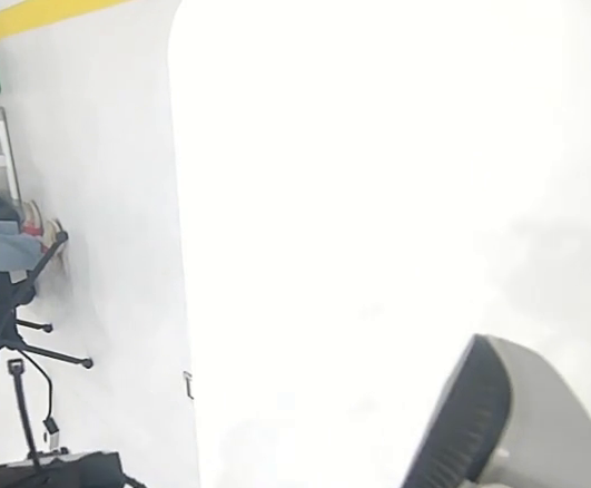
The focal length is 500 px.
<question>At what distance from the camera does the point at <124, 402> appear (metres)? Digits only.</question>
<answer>2.160</answer>
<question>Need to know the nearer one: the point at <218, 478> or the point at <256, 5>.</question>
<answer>point at <256, 5></answer>
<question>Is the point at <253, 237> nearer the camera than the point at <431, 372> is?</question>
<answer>No.</answer>
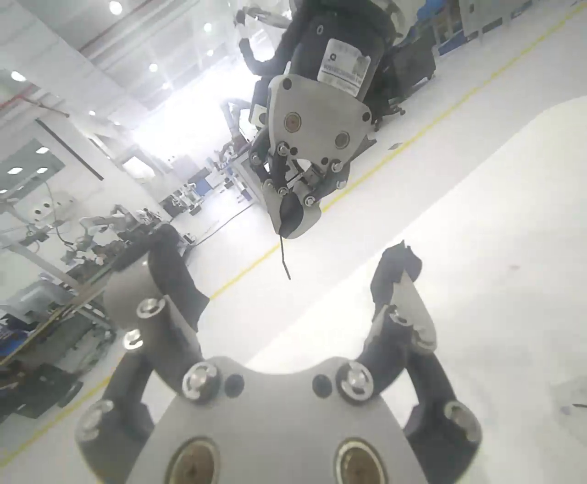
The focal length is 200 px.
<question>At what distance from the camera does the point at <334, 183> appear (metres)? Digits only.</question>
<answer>0.168</answer>
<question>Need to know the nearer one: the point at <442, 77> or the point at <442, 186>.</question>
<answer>point at <442, 186></answer>
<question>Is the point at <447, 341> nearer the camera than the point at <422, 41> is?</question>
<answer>Yes.</answer>
